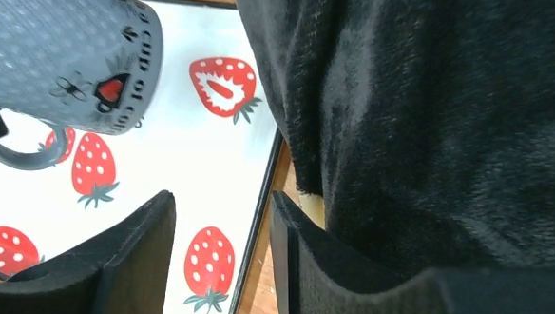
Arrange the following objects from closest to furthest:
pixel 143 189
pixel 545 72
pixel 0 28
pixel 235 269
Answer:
pixel 545 72, pixel 0 28, pixel 235 269, pixel 143 189

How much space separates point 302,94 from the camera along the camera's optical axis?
0.564 feet

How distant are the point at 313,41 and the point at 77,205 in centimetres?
27.0

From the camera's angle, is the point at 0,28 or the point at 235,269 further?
the point at 235,269

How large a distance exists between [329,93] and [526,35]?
76mm

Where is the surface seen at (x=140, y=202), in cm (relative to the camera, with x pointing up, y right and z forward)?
(-3.6, -11.1, 32.1)

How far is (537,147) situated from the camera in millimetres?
109

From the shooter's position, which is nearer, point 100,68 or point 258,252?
point 100,68

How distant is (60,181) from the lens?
0.342 metres

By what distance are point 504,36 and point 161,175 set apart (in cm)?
26.3

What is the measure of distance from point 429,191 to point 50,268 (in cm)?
11.2

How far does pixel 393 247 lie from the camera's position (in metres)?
0.150

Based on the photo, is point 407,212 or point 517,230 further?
point 407,212

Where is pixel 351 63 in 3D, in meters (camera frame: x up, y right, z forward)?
(0.034, 0.026, 0.150)

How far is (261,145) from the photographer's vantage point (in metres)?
0.300

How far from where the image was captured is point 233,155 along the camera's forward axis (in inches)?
12.01

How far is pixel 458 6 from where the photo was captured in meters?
0.114

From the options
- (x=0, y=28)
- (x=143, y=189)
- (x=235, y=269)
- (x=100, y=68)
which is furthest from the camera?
(x=143, y=189)

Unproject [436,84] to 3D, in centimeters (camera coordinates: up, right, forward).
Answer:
(2.1, 4.6, 12.3)

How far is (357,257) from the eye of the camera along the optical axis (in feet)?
0.291

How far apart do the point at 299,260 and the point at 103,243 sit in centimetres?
4.5

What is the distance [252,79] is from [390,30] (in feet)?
0.633

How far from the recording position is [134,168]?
32.6cm
